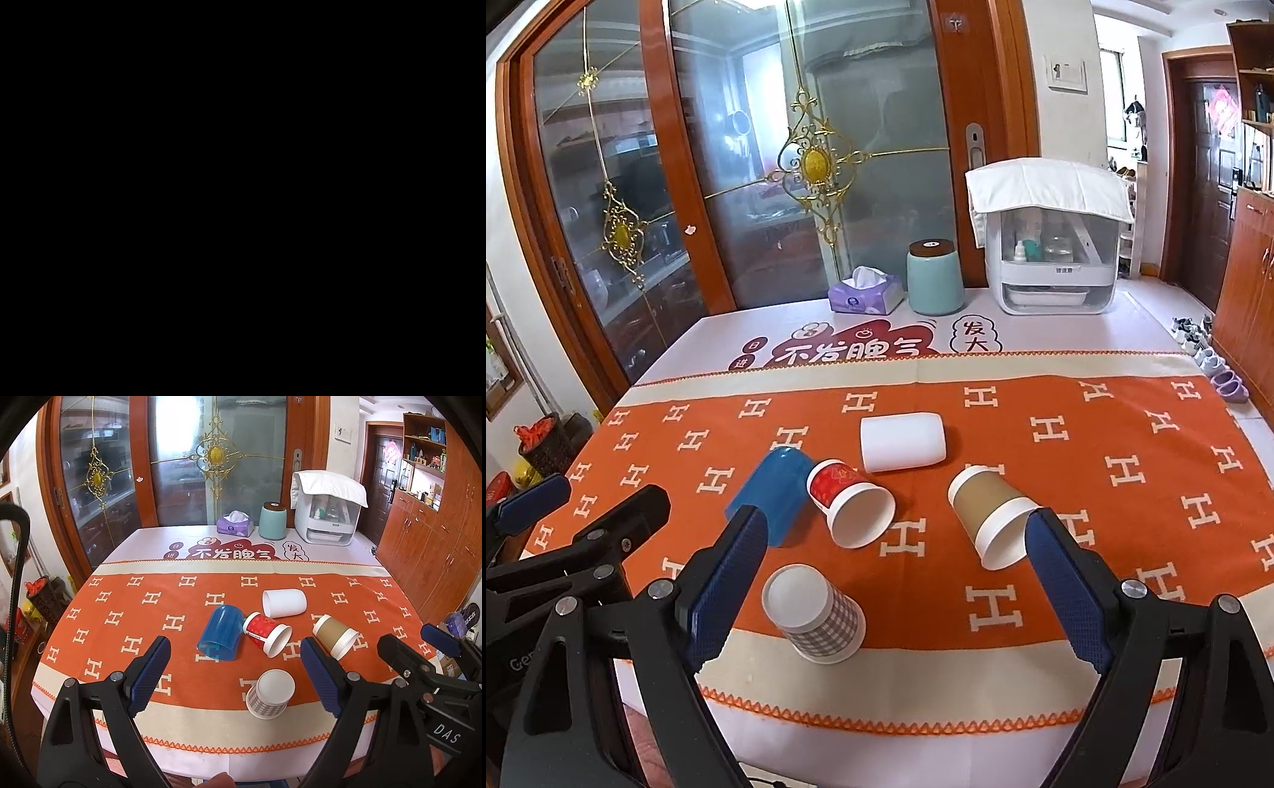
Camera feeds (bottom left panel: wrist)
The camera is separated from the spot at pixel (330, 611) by 18 in.
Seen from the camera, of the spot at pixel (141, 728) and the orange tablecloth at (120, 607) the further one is the orange tablecloth at (120, 607).
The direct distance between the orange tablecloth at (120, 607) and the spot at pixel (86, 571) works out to 42 in.
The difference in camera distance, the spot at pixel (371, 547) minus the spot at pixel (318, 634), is 83 in.
